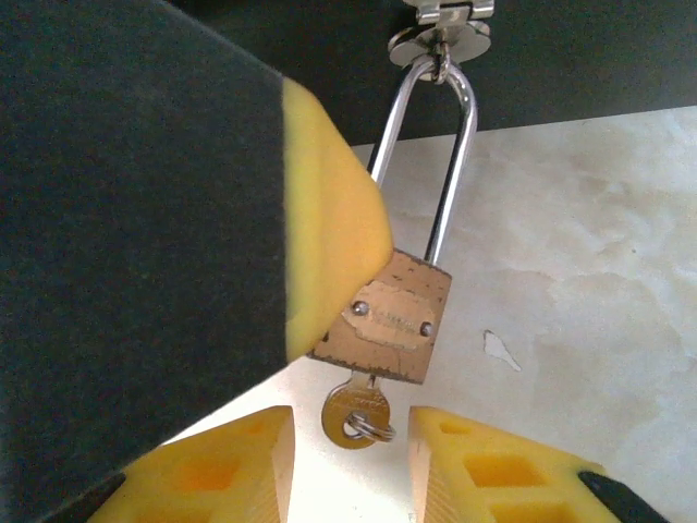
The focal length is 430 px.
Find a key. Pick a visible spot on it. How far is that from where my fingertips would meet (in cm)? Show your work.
Where the fingertips would meet: pixel (351, 428), depth ~ 9.3 cm
Key: pixel (356, 416), depth ~ 9.1 cm
Forward = object depth - fingertip depth = 9.1 - 9.3 = -0.2 cm
Right of the fingertips ~ 0.1 cm
Down from the fingertips ~ -0.3 cm
Total distance = sqrt(forward**2 + right**2 + down**2) = sqrt((-0.2)**2 + 0.1**2 + (-0.3)**2) = 0.4 cm
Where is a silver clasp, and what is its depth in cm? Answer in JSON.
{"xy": [441, 40], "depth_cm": 9.4}
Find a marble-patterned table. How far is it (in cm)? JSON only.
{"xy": [588, 251], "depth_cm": 14.8}
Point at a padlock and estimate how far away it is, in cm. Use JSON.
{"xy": [389, 318], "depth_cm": 8.7}
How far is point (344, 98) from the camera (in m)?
0.122
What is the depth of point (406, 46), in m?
0.096
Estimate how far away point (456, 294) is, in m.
0.147
